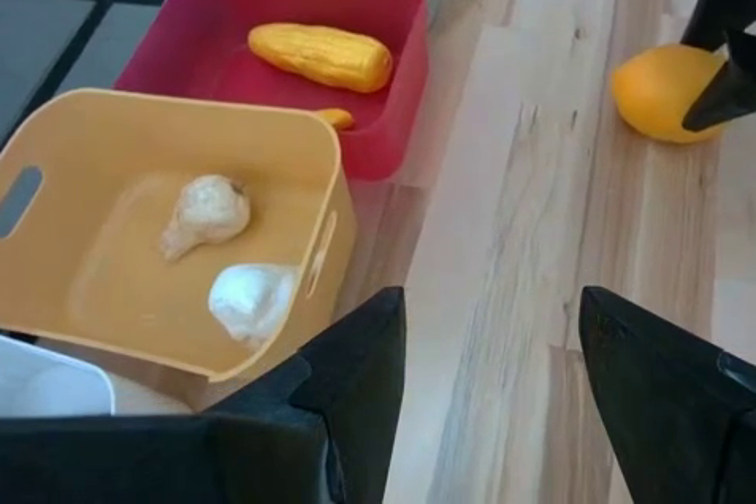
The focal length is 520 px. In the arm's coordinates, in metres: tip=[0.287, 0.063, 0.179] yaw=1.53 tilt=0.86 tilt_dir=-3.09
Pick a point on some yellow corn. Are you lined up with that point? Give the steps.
Yellow corn: at (339, 59)
Going straight down, the gripper lands at: (505, 429)
Error right in the image ≈ -0.099 m
Error up in the image ≈ 0.232 m
Image right, in the arm's axes = (cos(yaw), sin(yaw)) = (cos(1.53), sin(1.53)) = (0.041, 0.999)
Image up, in the arm's axes = (-sin(yaw), cos(yaw)) = (-0.999, 0.041)
Move = error right · image right + error up · image up = -0.099 · (0.041, 0.999) + 0.232 · (-0.999, 0.041) = (-0.236, -0.089) m
Target = tip + move = (0.287, 0.063) + (-0.236, -0.089) = (0.051, -0.026) m
Length of the move = √((-0.236)² + (-0.089)²) = 0.252 m
Lined up (within 0.02 m)? 0.252 ≥ 0.02, so no
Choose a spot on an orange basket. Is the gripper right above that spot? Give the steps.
Orange basket: at (51, 268)
Going straight down, the gripper lands at: (505, 429)
Error right in the image ≈ -0.277 m
Error up in the image ≈ 0.094 m
Image right, in the arm's axes = (cos(yaw), sin(yaw)) = (cos(1.53), sin(1.53)) = (0.041, 0.999)
Image up, in the arm's axes = (-sin(yaw), cos(yaw)) = (-0.999, 0.041)
Move = error right · image right + error up · image up = -0.277 · (0.041, 0.999) + 0.094 · (-0.999, 0.041) = (-0.105, -0.273) m
Target = tip + move = (0.287, 0.063) + (-0.105, -0.273) = (0.182, -0.210) m
Length of the move = √((-0.105)² + (-0.273)²) = 0.292 m
Lined up (within 0.02 m)? 0.292 ≥ 0.02, so no
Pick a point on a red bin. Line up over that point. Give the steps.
Red bin: at (192, 61)
Going straight down, the gripper lands at: (505, 429)
Error right in the image ≈ -0.219 m
Error up in the image ≈ 0.257 m
Image right, in the arm's axes = (cos(yaw), sin(yaw)) = (cos(1.53), sin(1.53)) = (0.041, 0.999)
Image up, in the arm's axes = (-sin(yaw), cos(yaw)) = (-0.999, 0.041)
Move = error right · image right + error up · image up = -0.219 · (0.041, 0.999) + 0.257 · (-0.999, 0.041) = (-0.266, -0.208) m
Target = tip + move = (0.287, 0.063) + (-0.266, -0.208) = (0.021, -0.145) m
Length of the move = √((-0.266)² + (-0.208)²) = 0.338 m
Lined up to begin with (within 0.02 m)? 0.338 ≥ 0.02, so no
